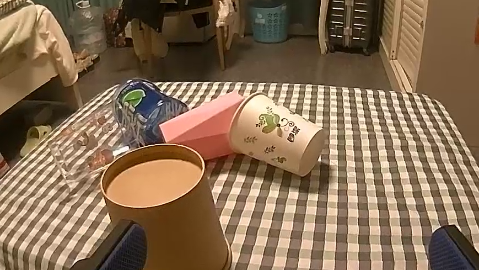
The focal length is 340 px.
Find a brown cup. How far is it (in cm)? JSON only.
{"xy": [159, 188], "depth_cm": 20.4}
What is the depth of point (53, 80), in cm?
148.2
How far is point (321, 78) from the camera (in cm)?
195.7
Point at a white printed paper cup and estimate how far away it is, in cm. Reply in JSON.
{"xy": [266, 130], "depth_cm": 32.8}
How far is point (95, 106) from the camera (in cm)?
49.3
